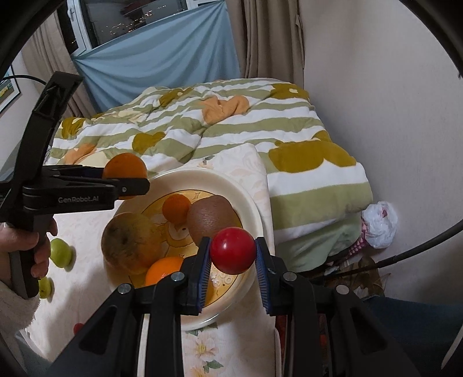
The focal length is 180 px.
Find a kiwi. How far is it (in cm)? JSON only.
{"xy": [213, 214], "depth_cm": 17.8}
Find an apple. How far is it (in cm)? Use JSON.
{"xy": [233, 251], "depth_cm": 9.9}
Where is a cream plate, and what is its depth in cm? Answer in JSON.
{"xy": [196, 184], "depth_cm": 23.9}
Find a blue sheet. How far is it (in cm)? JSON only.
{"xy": [172, 64], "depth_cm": 102.0}
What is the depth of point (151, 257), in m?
0.161
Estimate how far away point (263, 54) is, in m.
0.879
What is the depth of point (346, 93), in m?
0.550
